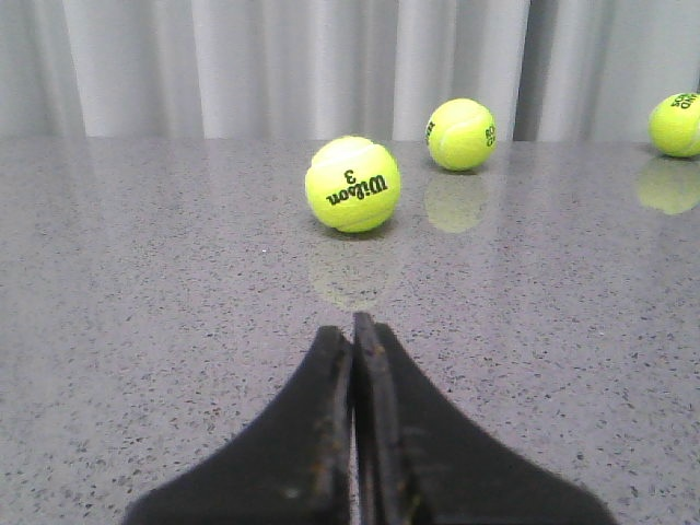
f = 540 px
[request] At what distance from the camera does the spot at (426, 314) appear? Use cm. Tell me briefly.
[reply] It's roughly 28.4 centimeters from the lens.
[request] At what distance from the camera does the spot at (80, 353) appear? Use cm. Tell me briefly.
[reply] It's roughly 25.1 centimeters from the lens.
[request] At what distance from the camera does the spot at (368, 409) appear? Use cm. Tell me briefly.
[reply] It's roughly 9.2 centimeters from the lens.
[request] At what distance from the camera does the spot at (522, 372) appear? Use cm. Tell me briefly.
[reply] It's roughly 24.1 centimeters from the lens.
